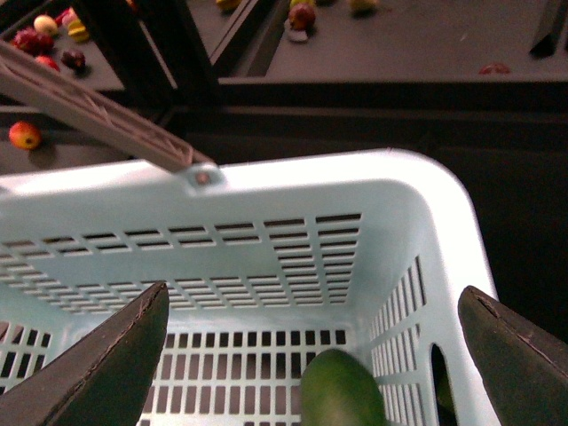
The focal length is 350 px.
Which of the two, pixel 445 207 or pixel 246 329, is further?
pixel 246 329

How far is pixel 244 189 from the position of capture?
179 mm

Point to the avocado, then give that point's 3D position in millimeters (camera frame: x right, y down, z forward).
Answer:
[342,390], at (44, 131, 266)

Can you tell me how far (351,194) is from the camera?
180mm

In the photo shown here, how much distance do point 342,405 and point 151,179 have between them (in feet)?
0.680

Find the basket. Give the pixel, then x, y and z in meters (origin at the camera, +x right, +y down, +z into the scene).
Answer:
(267, 190), at (-0.008, -0.014, 0.179)

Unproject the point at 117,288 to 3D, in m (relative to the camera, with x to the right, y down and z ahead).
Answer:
(-0.140, 0.060, 0.294)

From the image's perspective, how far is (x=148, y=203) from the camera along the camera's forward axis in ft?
0.625

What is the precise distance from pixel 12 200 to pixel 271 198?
0.145m

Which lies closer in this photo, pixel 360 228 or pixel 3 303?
pixel 360 228

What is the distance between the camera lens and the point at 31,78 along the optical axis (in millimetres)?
126

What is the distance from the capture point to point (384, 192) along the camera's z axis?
0.176 metres

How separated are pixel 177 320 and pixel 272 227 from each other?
0.204m

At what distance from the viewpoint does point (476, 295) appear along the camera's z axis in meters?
0.093

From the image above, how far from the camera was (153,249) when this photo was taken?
0.758 feet

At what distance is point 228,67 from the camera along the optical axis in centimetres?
100.9

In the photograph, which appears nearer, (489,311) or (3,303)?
(489,311)

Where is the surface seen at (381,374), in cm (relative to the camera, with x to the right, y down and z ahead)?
(7.5, 12.1, 27.1)
